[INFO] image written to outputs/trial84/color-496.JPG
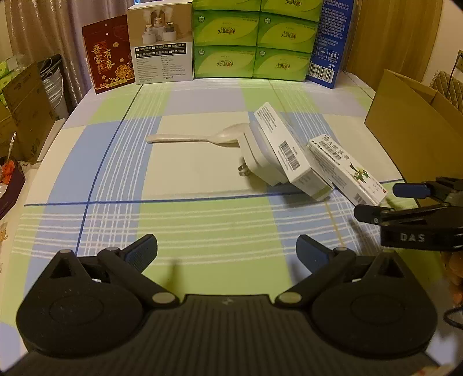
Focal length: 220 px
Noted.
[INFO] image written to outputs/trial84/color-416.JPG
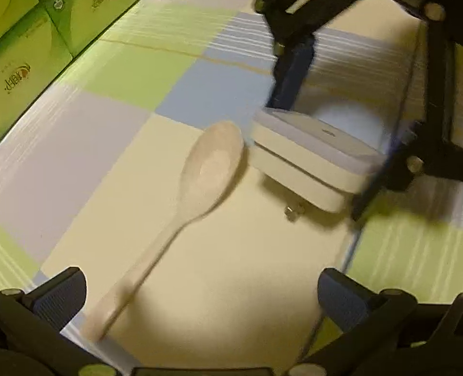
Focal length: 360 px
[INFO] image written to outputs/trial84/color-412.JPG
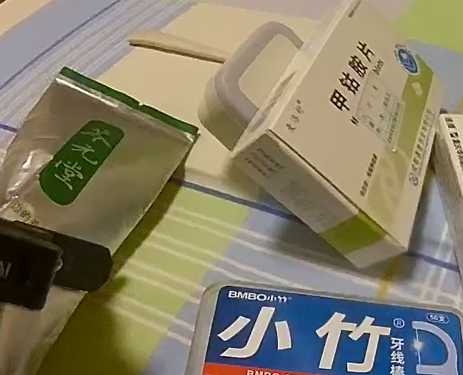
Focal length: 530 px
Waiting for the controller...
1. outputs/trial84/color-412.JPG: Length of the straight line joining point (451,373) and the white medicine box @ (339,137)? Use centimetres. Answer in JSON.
{"result_cm": 10.1}
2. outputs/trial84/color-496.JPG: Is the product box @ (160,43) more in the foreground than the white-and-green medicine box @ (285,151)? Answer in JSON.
{"result": false}
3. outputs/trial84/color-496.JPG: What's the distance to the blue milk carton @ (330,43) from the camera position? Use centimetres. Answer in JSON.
{"result_cm": 37.8}
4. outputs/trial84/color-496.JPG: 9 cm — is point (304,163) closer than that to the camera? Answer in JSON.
{"result": false}
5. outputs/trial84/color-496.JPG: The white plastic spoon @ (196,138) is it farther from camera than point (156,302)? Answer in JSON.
{"result": true}
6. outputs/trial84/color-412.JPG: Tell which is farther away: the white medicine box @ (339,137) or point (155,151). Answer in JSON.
{"result": "point (155,151)"}
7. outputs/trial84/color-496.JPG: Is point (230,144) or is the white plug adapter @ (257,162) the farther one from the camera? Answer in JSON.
{"result": "point (230,144)"}
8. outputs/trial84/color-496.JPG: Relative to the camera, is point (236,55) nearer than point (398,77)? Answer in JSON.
{"result": false}
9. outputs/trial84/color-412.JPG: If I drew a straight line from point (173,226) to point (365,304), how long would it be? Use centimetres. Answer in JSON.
{"result_cm": 12.1}
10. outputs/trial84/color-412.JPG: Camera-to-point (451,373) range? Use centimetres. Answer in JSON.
{"result_cm": 12.1}
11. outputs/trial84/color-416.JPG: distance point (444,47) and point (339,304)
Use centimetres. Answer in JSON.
{"result_cm": 10.5}
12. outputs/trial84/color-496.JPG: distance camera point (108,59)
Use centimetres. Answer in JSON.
{"result_cm": 34.8}
